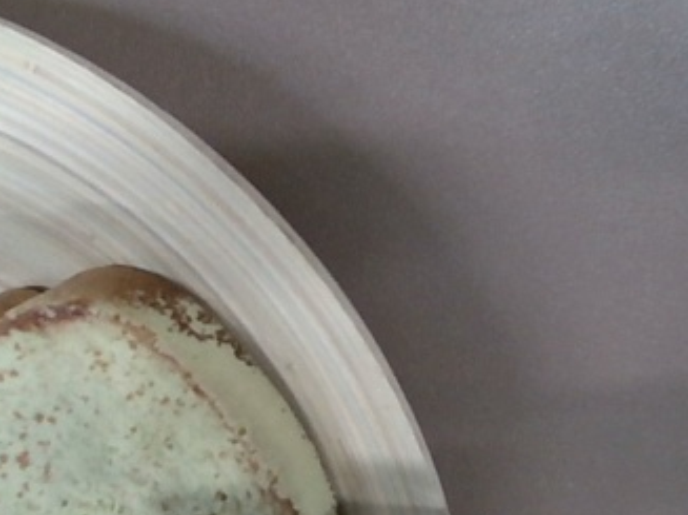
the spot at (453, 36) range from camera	18 centimeters
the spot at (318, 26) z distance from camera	18 centimeters
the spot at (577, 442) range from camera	20 centimeters
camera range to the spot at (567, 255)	19 centimeters
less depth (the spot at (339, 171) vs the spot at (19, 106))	The spot at (19, 106)
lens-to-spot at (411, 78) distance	18 centimeters
